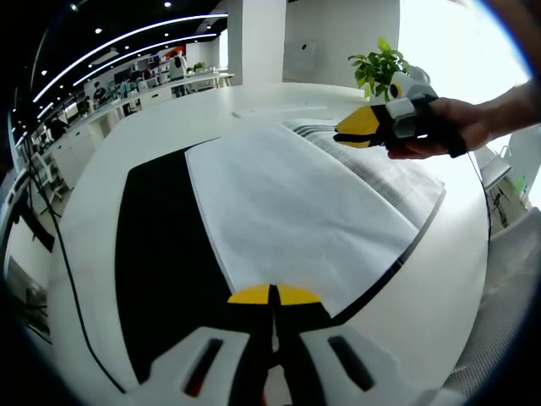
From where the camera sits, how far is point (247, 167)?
22.8 cm

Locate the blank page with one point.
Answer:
(287, 212)

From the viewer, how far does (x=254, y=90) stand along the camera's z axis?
672mm

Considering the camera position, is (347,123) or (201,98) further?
(201,98)

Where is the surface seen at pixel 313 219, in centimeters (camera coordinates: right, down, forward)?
(3.8, 1.6, 16.6)

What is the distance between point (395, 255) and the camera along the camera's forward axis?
0.134m

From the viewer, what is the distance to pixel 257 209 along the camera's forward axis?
0.580ft

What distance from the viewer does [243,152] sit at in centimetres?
25.4

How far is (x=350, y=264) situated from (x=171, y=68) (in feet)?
15.716

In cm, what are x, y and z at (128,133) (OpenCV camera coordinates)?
(-45.6, -21.9, 39.0)

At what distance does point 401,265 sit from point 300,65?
3.576 metres

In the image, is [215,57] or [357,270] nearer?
[357,270]

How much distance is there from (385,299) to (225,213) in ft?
0.560

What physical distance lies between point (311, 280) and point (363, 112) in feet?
0.577

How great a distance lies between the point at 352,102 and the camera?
625 mm

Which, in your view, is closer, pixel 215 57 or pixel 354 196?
pixel 354 196

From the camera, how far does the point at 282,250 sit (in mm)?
144

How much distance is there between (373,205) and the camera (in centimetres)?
17.6
